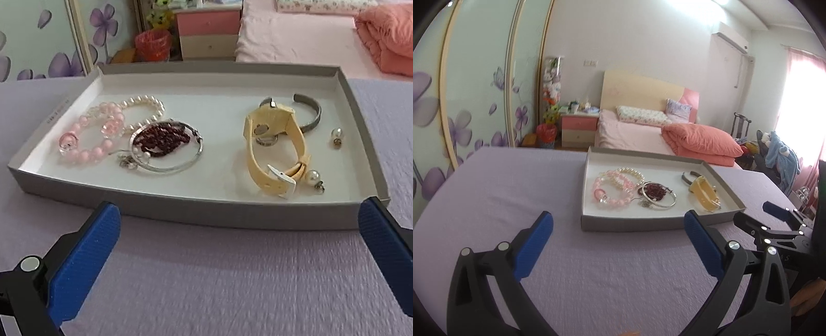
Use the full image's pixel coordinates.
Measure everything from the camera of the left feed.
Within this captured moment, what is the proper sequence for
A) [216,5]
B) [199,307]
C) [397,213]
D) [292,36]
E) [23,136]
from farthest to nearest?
[216,5], [292,36], [23,136], [397,213], [199,307]

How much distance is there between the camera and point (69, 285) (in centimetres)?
7.5

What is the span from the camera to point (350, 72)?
3.064 feet

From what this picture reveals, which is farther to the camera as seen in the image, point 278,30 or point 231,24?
point 231,24

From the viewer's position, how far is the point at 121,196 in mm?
203

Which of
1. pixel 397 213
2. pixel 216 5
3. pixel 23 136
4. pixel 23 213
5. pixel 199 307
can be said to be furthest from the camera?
pixel 216 5

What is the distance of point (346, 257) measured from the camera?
17.7 cm

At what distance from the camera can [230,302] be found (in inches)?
6.70

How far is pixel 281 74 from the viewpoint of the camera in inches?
12.81

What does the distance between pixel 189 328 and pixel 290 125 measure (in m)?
0.186

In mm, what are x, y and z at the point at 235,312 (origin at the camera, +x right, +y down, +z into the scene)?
(16, 92, 164)

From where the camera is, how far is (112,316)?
0.168m

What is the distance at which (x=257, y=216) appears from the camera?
190 millimetres

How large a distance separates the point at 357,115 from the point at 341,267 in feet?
0.484

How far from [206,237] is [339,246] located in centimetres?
9.5

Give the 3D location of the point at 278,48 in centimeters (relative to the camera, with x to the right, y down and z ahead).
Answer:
(30.1, -49.9, 110.9)

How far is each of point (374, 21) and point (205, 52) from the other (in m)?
1.205

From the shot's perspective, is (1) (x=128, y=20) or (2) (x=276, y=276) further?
(1) (x=128, y=20)

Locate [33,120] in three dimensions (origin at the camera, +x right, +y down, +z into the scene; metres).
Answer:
(-0.248, -0.055, 0.351)

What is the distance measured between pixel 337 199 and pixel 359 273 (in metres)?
0.066

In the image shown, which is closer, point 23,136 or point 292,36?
point 23,136

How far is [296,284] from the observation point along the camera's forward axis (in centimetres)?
17.1

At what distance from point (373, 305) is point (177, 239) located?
14.5 centimetres
